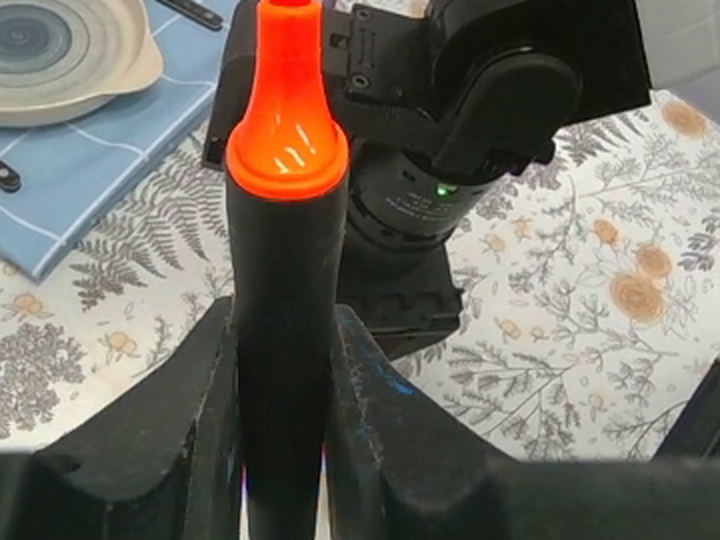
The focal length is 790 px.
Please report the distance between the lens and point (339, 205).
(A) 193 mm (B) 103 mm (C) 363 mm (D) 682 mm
B
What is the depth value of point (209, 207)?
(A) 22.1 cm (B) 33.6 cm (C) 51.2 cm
C
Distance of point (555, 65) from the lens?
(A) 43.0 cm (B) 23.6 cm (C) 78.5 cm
B
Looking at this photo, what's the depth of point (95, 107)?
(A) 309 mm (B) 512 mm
B
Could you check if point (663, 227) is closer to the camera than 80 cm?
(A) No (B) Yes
B
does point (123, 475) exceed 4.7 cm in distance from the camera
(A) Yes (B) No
A
